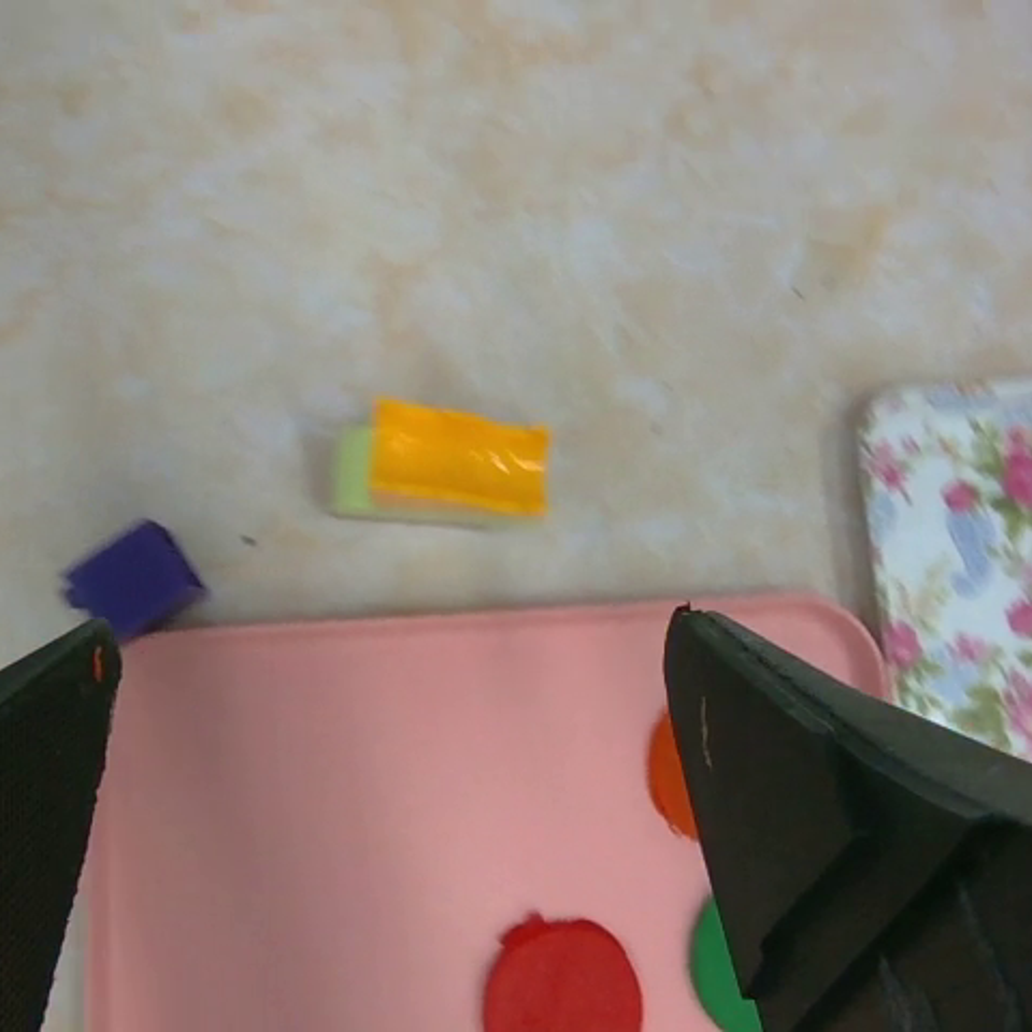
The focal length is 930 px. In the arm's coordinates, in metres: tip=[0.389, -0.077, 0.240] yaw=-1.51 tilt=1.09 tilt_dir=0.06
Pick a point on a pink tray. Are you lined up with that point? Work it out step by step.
Pink tray: at (373, 794)
Going straight down, the gripper lands at: (407, 689)
Error right in the picture ≈ -0.013 m
Error up in the picture ≈ -0.040 m
Picture right, in the arm's axes = (cos(yaw), sin(yaw)) = (cos(-1.51), sin(-1.51)) = (0.061, -0.998)
Picture up, in the arm's axes = (-sin(yaw), cos(yaw)) = (0.998, 0.061)
Move = error right × picture right + error up × picture up = -0.013 × (0.061, -0.998) + (-0.040) × (0.998, 0.061) = (-0.041, 0.011) m
Target = tip + move = (0.389, -0.077) + (-0.041, 0.011) = (0.348, -0.066) m
Distance to move = √((-0.041)² + 0.011²) = 0.042 m
Lined up (within 0.02 m)? 0.042 ≥ 0.02, so no
